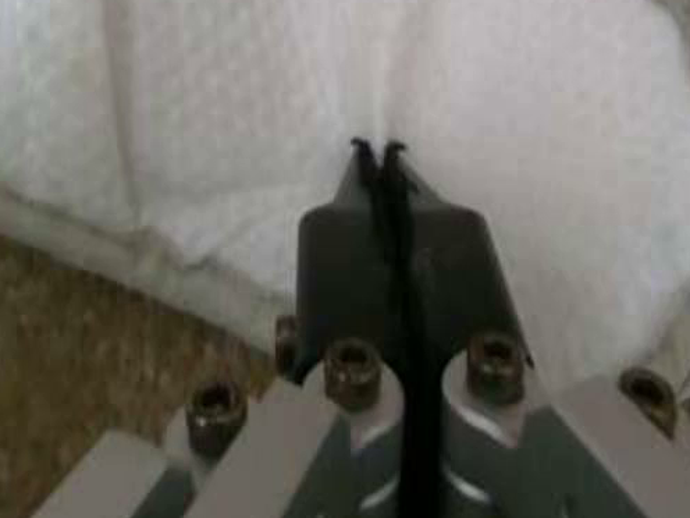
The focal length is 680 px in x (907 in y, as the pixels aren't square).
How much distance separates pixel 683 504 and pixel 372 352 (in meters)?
0.039

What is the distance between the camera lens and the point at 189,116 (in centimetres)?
12.9

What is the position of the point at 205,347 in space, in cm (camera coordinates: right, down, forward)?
(-2.6, 1.2, 12.7)

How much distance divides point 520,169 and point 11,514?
0.105 m

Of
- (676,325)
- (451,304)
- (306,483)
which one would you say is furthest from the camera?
(676,325)

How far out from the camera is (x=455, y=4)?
13.6 cm

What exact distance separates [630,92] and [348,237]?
6.3 centimetres

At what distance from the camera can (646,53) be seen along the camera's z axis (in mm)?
135

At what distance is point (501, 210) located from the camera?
0.429 feet

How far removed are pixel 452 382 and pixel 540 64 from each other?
6.3 centimetres

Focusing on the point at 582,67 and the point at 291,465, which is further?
the point at 582,67

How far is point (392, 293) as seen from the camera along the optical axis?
10.6 centimetres

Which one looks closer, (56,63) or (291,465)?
(291,465)

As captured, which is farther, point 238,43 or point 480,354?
point 238,43

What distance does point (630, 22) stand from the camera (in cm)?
13.6

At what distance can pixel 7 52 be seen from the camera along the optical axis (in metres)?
0.118

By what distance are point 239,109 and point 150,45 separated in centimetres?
2.0

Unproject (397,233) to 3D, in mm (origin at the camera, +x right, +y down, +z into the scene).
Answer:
(9, -3, 116)

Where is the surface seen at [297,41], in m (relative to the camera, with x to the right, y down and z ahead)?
(-0.010, -0.033, 0.134)

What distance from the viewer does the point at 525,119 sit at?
0.435 feet

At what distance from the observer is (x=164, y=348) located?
126 millimetres

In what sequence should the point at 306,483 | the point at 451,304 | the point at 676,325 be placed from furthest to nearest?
the point at 676,325, the point at 451,304, the point at 306,483

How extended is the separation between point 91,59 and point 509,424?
8.8cm
